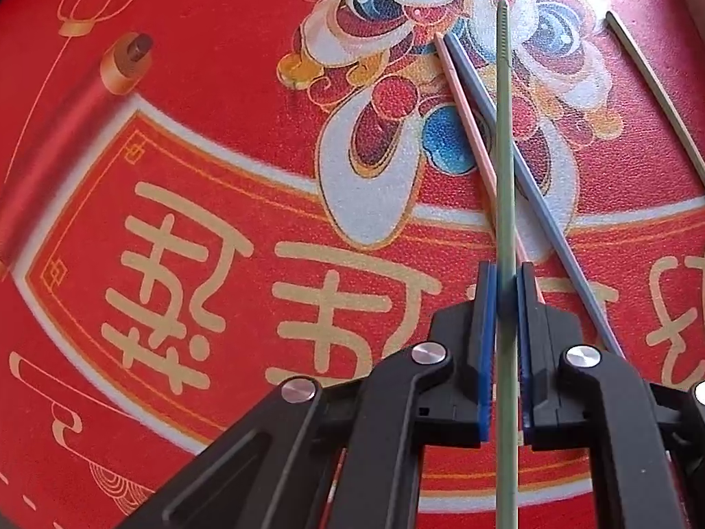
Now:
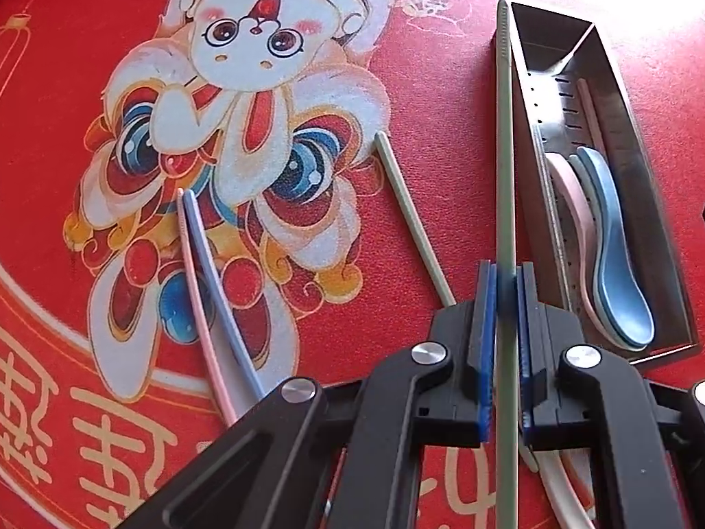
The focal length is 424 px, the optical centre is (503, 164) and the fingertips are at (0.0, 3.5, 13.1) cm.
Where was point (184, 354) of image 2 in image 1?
[455, 186]
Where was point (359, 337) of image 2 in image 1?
[628, 170]
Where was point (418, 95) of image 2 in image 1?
out of view
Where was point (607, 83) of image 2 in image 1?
out of view
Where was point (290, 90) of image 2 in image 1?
out of view
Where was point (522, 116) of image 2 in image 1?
out of view
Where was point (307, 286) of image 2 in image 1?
[578, 123]
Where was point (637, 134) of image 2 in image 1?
out of view
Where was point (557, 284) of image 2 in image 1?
out of view
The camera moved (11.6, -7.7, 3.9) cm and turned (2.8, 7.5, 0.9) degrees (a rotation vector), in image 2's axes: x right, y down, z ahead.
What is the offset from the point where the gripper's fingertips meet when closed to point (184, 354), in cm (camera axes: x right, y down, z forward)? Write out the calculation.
Match in image 1: (455, 186)
Lens distortion: too large to triangulate
Depth by eye: about 15.5 cm
Right of the camera: about -16.4 cm
Down from the camera: about 9.8 cm
From the fingertips = (right, down, depth) - fingertips = (-16.4, 9.8, 15.5) - (0.0, 3.5, 13.1) = (-16.4, 6.3, 2.4) cm
Between the fingers? no
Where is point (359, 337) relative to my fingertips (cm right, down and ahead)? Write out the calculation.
Match in image 1: (628, 170)
Lens distortion: too large to triangulate
Depth by eye: about 20.1 cm
Right of the camera: about -7.6 cm
Down from the camera: about 9.1 cm
From the fingertips = (right, down, depth) - fingertips = (-7.6, 9.1, 20.1) - (0.0, 3.5, 13.1) = (-7.6, 5.6, 7.0) cm
Between the fingers? no
